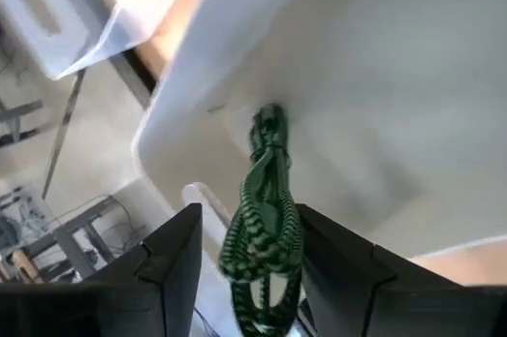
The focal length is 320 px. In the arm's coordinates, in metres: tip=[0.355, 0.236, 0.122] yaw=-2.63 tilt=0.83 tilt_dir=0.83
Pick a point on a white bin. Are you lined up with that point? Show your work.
White bin: at (76, 25)
Spot straight below the gripper: (382, 128)
Offset right in the image ~ -0.214 m
Offset up in the image ~ 0.037 m
Image right, in the arm's axes = (cos(yaw), sin(yaw)) = (cos(-2.63), sin(-2.63)) = (-0.872, -0.490)
Image up, in the arm's axes = (-sin(yaw), cos(yaw)) = (0.490, -0.872)
Move = offset right * image right + offset up * image up = -0.214 * (-0.872, -0.490) + 0.037 * (0.490, -0.872) = (0.205, 0.073) m
Target = tip + move = (0.355, 0.236) + (0.205, 0.073) = (0.560, 0.309) m
Length of the move = sqrt(0.205**2 + 0.073**2) = 0.218 m
Lined up (within 0.02 m)? 0.218 >= 0.02, so no
